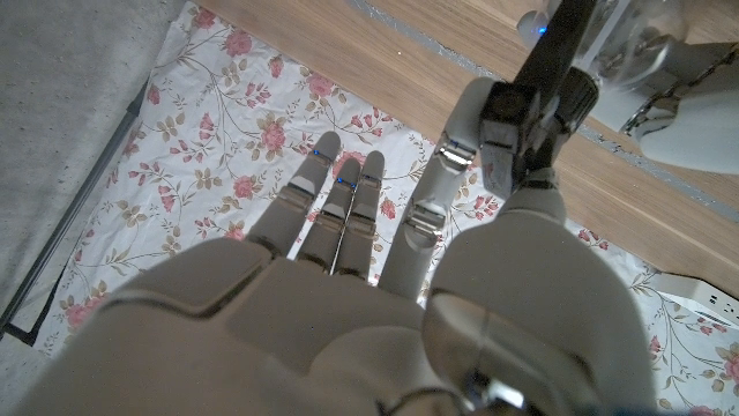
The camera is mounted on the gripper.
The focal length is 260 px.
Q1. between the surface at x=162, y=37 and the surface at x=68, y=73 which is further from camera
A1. the surface at x=162, y=37

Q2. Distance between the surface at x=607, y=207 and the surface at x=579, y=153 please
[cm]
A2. 17.6 cm

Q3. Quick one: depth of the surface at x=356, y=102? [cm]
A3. 59.1 cm

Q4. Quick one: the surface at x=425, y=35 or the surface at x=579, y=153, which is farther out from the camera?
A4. the surface at x=579, y=153

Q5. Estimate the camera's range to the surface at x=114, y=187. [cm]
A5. 58.3 cm

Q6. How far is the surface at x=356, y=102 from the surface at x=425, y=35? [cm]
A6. 29.7 cm

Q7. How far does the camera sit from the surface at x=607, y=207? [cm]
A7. 46.5 cm

